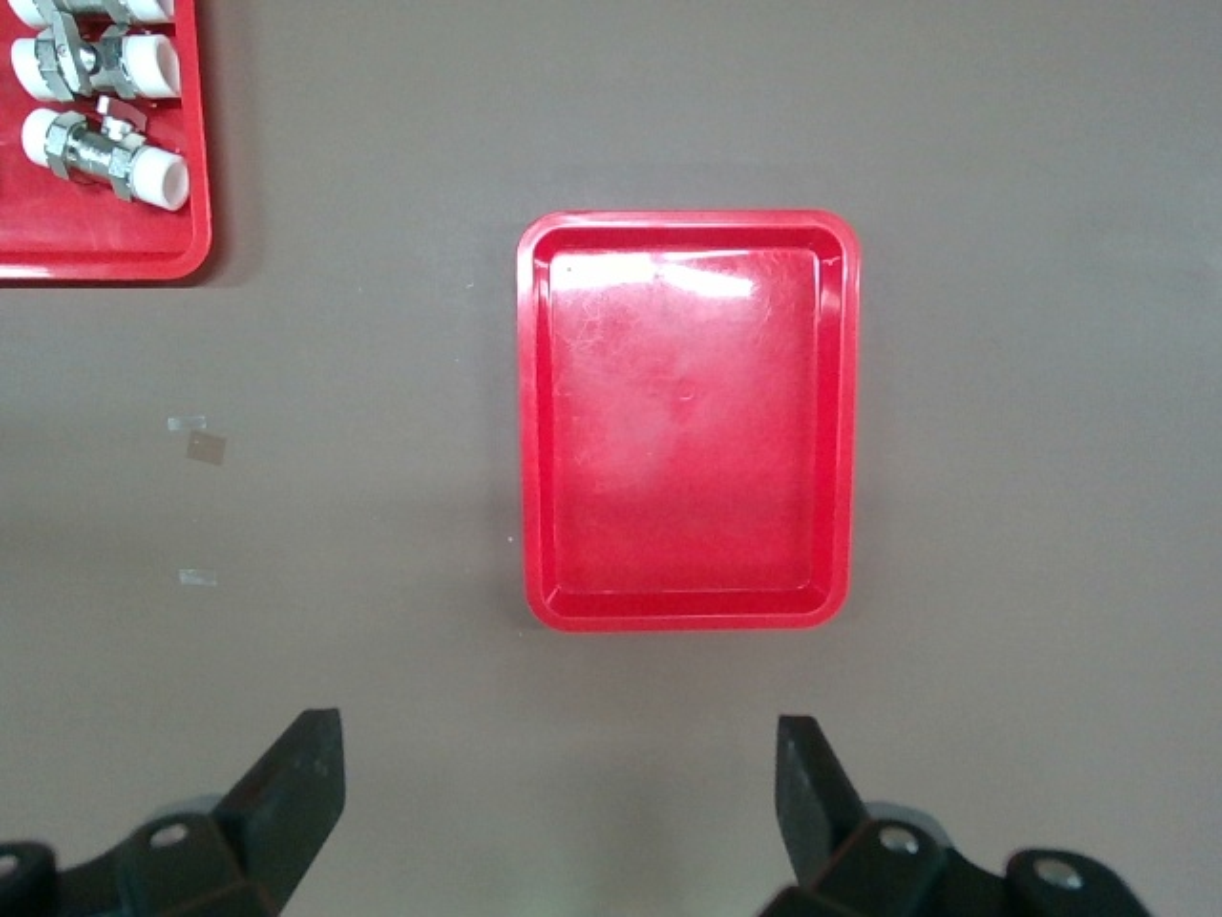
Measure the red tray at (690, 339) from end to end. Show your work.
Real span ≈ 32.8 cm
Opposite edges: (688, 213), (688, 629)
Span in pixels = 629 - 213 = 416 px
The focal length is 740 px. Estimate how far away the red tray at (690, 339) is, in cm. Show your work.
Distance = focal length × real span / span in pixels = 740 × 32.8 / 416 = 58.3 cm
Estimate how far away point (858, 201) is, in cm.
58.6
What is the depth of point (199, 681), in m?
0.635
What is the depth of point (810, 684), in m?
0.647
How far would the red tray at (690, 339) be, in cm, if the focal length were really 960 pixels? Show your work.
Distance = focal length × real span / span in pixels = 960 × 32.8 / 416 = 75.7 cm
